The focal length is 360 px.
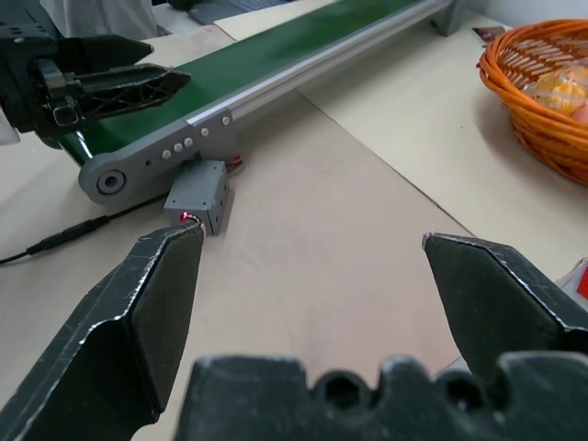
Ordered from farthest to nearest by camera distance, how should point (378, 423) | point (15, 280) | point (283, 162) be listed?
point (283, 162), point (15, 280), point (378, 423)

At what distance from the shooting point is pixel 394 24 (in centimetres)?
42.8

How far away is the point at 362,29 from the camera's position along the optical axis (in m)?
0.403

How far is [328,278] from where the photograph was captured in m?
0.267

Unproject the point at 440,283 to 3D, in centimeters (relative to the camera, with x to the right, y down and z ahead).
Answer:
(4.0, 1.7, 9.7)

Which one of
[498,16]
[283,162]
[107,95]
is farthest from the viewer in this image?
[498,16]

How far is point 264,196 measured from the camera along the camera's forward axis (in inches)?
12.77

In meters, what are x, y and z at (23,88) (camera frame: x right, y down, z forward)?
(-0.146, -0.071, 0.193)

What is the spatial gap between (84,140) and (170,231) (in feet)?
0.765

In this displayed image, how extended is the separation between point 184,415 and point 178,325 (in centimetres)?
3.5

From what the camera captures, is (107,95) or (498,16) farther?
(498,16)

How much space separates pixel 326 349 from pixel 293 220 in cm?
11.3

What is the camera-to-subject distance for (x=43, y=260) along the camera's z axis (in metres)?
0.279

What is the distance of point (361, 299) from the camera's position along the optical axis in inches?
10.07

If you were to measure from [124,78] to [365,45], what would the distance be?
28.5cm

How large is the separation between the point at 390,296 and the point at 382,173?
0.133m

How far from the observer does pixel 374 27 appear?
40.9 cm

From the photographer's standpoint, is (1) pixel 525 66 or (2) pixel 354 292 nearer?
(2) pixel 354 292

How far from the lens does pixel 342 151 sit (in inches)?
14.46

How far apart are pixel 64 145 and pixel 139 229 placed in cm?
8.5

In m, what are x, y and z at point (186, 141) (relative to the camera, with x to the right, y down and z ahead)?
(-0.083, -0.062, 0.286)

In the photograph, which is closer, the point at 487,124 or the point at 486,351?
the point at 486,351

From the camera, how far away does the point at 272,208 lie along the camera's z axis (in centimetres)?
31.5
